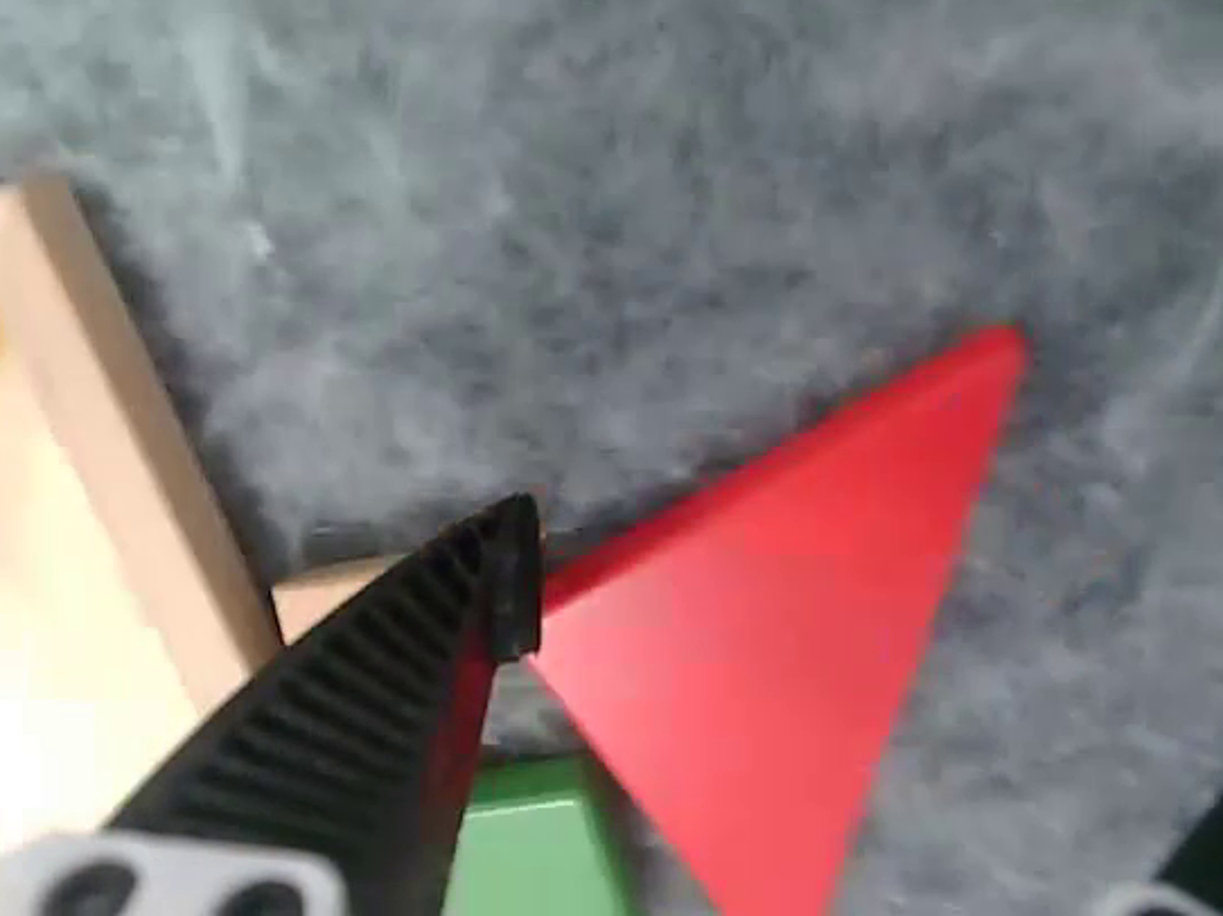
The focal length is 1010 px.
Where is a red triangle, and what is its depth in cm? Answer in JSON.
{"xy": [781, 623], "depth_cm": 12.5}
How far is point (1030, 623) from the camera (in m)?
0.13
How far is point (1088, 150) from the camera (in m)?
0.11
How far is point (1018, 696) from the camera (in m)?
0.13
